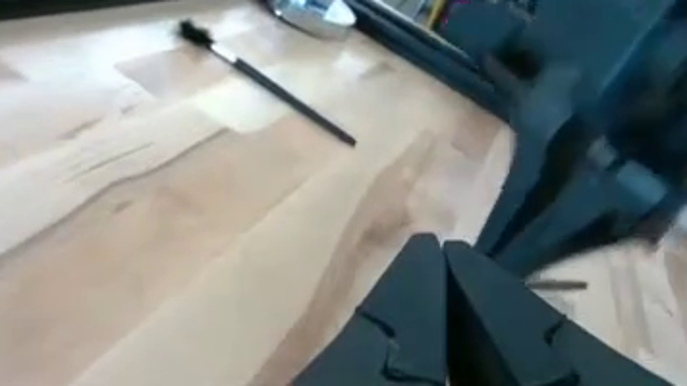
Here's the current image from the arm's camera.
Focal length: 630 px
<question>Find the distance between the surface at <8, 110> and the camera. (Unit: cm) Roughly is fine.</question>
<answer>Estimated at 29 cm.</answer>
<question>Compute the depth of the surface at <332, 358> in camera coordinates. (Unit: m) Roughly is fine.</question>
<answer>Maybe 0.07 m.</answer>
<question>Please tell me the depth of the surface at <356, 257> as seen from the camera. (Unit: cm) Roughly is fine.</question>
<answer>Maybe 32 cm.</answer>
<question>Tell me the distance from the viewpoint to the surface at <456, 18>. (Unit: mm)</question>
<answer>It's about 284 mm away.</answer>
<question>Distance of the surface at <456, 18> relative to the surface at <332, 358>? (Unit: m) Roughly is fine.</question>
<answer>Roughly 0.25 m in a straight line.</answer>
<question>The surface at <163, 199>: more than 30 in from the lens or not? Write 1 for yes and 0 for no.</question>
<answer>0</answer>
